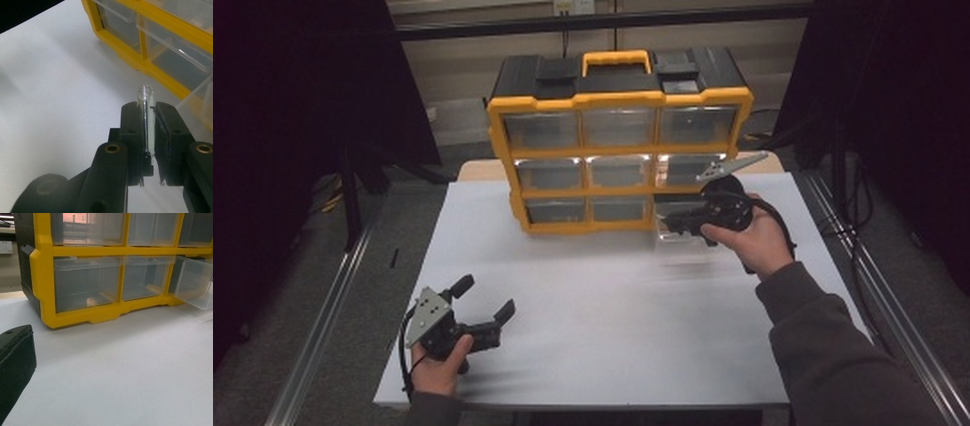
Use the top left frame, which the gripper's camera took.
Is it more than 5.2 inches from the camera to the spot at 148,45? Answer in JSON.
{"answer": true}

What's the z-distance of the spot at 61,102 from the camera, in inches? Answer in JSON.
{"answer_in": 12.7}

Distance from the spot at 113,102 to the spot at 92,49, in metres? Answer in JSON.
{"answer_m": 0.134}

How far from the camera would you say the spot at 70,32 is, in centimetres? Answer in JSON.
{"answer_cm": 42.0}

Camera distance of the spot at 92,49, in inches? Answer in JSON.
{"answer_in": 14.7}

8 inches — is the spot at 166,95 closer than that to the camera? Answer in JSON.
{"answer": false}

